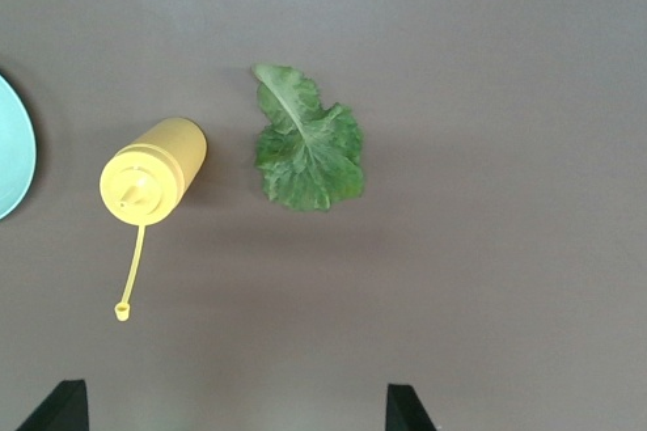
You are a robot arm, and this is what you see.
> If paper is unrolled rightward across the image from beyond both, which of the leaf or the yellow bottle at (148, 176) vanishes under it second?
the leaf
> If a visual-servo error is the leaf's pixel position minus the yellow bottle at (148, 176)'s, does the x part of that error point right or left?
right
